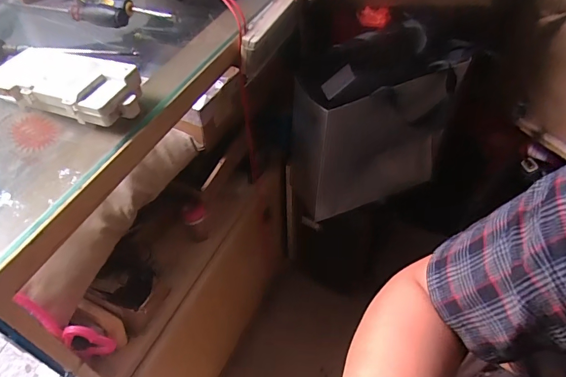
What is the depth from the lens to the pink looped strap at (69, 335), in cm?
53.1
